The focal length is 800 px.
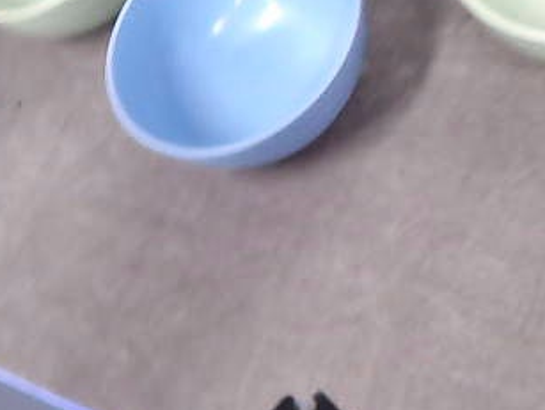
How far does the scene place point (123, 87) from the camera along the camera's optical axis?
40.6 centimetres

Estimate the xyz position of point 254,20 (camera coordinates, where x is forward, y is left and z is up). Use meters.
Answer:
(0.451, 0.010, 0.102)

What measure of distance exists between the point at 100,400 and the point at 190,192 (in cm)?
11.8

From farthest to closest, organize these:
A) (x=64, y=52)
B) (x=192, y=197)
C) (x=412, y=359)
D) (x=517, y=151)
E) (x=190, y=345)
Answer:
(x=64, y=52) → (x=192, y=197) → (x=190, y=345) → (x=517, y=151) → (x=412, y=359)

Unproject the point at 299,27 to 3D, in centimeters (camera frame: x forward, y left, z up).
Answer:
(43.8, -1.5, 9.5)

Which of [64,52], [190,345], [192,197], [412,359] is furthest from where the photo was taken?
[64,52]

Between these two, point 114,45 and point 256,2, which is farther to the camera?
point 256,2

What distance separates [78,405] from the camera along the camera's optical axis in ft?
1.328

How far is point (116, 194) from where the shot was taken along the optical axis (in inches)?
17.80

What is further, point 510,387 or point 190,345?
point 190,345

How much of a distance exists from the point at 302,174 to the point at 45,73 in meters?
0.200

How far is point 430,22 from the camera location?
0.418 m

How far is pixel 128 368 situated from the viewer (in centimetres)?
40.2

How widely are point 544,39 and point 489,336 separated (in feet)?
0.404

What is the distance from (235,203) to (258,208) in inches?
0.57

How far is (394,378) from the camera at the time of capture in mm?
345

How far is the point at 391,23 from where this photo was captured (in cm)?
42.8

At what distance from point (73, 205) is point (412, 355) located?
21.9 centimetres

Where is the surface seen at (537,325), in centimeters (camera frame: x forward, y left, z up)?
(33.0, -11.1, -5.1)

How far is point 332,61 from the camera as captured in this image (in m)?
0.419

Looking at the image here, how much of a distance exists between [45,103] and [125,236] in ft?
0.391

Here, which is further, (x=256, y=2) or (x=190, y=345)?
(x=256, y=2)

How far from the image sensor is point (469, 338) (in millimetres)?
339
